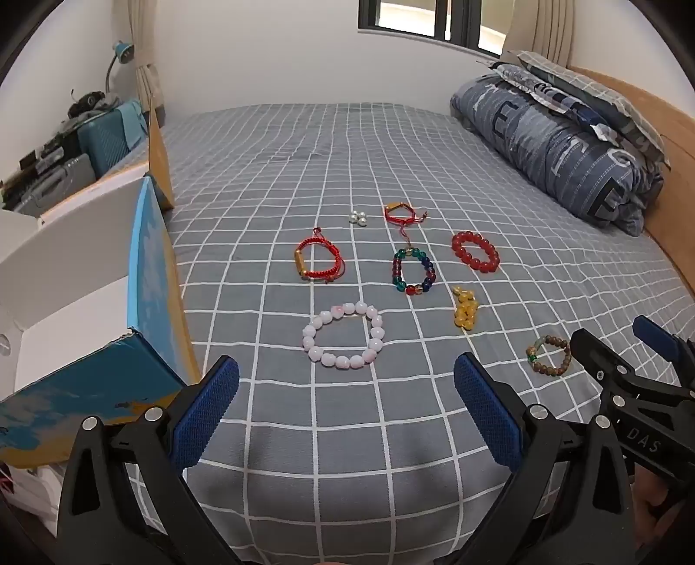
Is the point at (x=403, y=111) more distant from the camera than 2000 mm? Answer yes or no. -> no
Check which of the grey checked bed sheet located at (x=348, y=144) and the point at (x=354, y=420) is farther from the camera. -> the grey checked bed sheet located at (x=348, y=144)
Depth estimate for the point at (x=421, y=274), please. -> about 299 mm
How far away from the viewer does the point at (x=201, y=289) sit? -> about 264 mm
